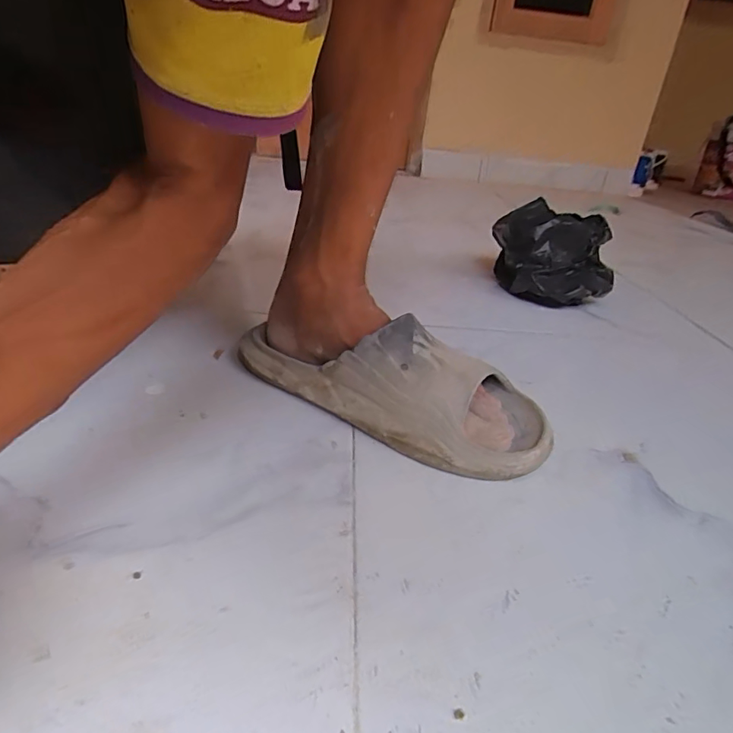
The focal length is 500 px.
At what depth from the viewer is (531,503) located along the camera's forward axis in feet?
1.222

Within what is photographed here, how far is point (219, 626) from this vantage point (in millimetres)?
261

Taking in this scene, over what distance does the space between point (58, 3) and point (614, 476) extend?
18.85 inches

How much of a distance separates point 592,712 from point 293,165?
543mm

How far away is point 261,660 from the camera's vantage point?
0.818 ft

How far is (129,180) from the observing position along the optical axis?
12.02 inches

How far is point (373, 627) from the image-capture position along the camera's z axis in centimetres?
26.7

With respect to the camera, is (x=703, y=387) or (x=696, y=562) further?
(x=703, y=387)

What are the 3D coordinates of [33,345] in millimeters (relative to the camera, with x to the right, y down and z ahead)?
(-155, -9, 234)

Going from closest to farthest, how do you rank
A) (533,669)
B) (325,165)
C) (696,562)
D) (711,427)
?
1. (533,669)
2. (696,562)
3. (325,165)
4. (711,427)

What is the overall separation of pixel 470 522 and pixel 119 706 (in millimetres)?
226

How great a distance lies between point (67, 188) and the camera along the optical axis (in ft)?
1.137

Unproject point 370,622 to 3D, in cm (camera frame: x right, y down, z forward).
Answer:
(0.2, 14.0, 27.0)

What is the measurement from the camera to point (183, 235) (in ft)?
0.969

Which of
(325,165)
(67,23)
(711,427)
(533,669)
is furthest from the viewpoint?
(711,427)

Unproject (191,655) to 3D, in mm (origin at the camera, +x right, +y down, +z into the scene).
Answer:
(-87, 145, 246)

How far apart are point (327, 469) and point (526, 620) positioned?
0.553ft

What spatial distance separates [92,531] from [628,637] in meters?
0.320

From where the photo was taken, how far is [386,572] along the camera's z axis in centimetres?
29.9

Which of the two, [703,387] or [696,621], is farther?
[703,387]

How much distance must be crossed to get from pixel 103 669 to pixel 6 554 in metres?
0.101

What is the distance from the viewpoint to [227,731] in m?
0.217

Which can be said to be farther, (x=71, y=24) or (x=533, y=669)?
(x=71, y=24)
